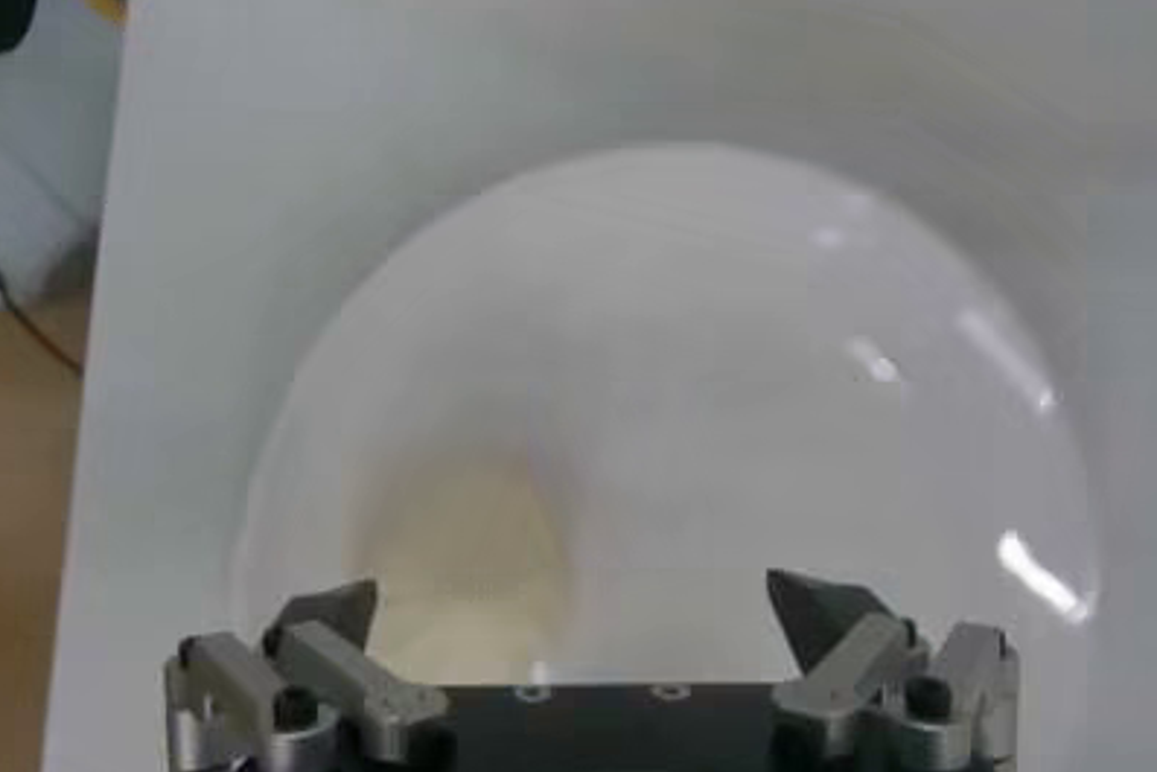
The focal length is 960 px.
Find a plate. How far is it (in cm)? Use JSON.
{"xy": [762, 316], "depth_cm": 35.5}
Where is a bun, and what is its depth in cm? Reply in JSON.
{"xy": [464, 546], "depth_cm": 34.6}
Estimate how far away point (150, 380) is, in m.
0.34
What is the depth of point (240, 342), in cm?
34.0
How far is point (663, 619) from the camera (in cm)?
35.8
